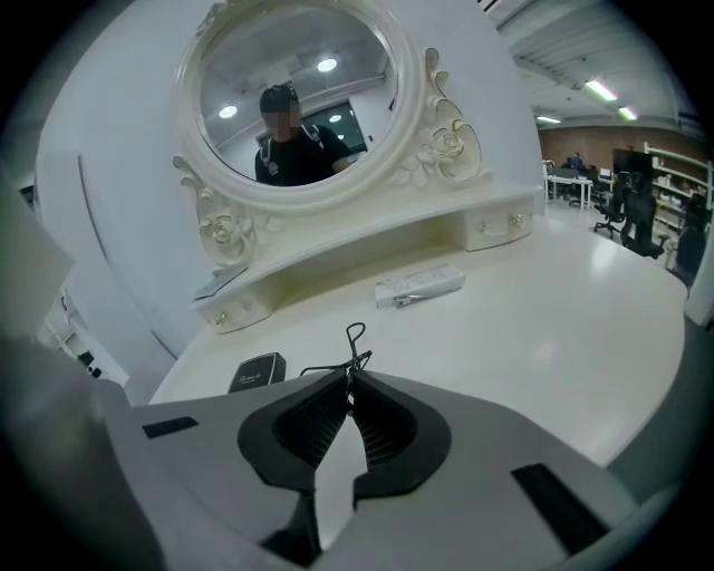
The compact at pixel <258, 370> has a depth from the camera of 16.1 cm.
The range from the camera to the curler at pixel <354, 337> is 18.9 cm.
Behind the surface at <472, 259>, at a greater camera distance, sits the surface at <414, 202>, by 7.6 cm.
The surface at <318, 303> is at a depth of 28.5 cm.
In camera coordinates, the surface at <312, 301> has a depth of 29.8 cm.
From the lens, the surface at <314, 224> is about 33.1 cm away.
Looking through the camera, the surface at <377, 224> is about 23.2 cm away.
